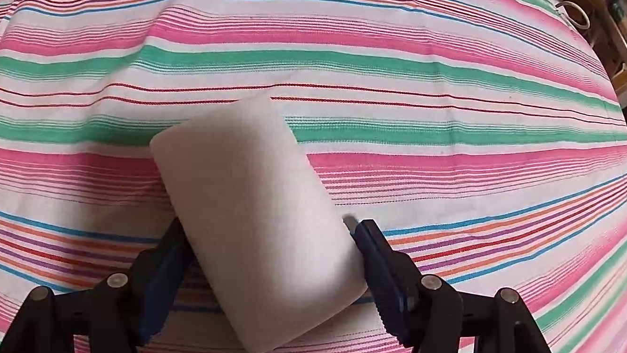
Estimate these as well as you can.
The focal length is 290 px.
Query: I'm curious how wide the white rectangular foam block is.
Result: Probably around 5.0cm.
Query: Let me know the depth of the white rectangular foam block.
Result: 9.1cm from the camera.
